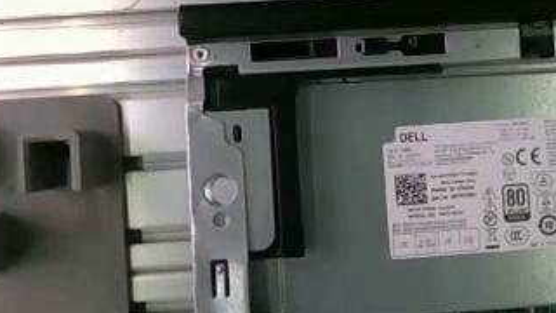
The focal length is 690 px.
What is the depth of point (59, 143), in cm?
34.9
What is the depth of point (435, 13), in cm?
21.4
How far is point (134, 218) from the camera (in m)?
0.378
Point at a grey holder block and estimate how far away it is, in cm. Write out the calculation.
Location: (56, 162)
Endpoints: (19, 163), (105, 160)
Size in pixels = √((105 − 19)² + (163 − 160)²) = 86 px
Physical size ≈ 4.4 cm
Distance from the camera = focal length × physical size / size in pixels = 690 × 4.4 / 86 = 35.3 cm
